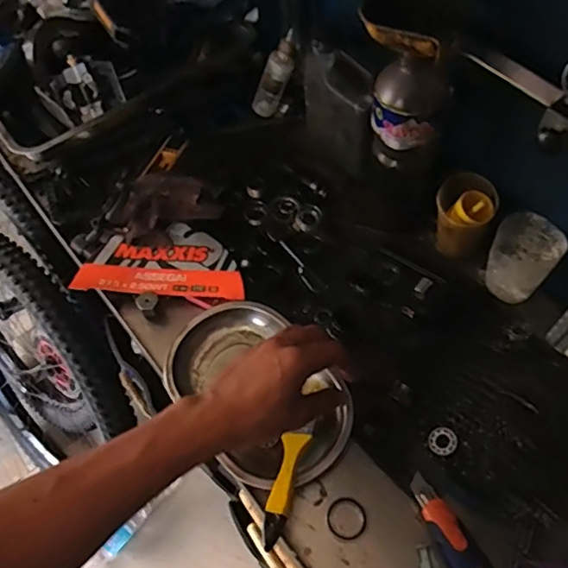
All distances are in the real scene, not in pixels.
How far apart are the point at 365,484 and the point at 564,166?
373 millimetres

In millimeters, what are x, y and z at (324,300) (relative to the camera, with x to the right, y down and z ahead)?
(50, 21, 689)

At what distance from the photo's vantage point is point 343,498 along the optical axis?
1.850 ft

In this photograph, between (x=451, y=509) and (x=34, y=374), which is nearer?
(x=451, y=509)

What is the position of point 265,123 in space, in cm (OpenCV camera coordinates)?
(-2.8, -24.4, 84.7)

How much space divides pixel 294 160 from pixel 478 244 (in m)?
0.279

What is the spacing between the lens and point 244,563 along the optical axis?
129.6 centimetres

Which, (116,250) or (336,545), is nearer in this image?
(336,545)

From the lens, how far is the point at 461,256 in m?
0.699

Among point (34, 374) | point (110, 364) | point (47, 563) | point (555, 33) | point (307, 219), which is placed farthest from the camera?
point (34, 374)

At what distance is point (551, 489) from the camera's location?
0.536m

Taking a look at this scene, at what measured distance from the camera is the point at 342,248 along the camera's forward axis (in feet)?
2.391

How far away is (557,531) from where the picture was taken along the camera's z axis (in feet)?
1.767

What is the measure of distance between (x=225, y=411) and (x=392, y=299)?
30.3 centimetres

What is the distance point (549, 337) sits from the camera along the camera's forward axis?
62.5 cm

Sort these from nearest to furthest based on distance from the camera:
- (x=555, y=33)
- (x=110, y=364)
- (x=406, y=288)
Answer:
(x=555, y=33) < (x=406, y=288) < (x=110, y=364)

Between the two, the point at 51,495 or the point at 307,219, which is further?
the point at 307,219

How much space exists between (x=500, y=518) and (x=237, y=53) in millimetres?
714

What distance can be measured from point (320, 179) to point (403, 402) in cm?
33.3

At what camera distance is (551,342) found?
0.624m

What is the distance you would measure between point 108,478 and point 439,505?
325mm

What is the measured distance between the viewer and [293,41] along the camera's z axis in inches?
30.04

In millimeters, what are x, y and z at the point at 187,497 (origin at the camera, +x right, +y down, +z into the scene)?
(-238, 527, 1369)
